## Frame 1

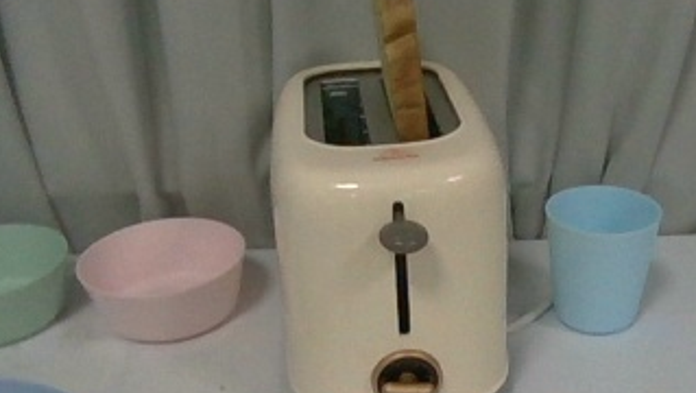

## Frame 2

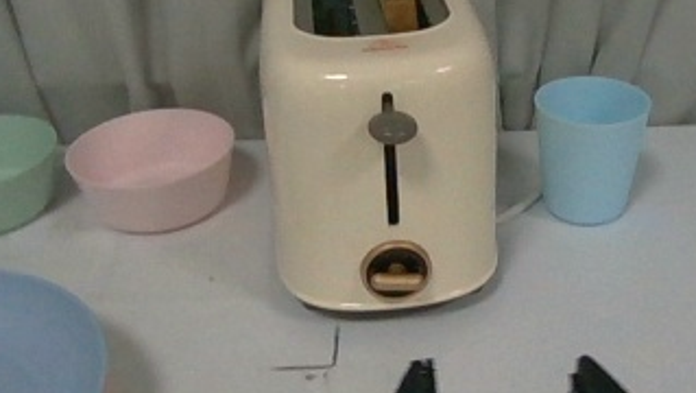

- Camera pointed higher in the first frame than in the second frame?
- Yes
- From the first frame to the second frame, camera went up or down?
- Down
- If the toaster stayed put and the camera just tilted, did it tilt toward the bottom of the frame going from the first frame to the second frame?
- Yes
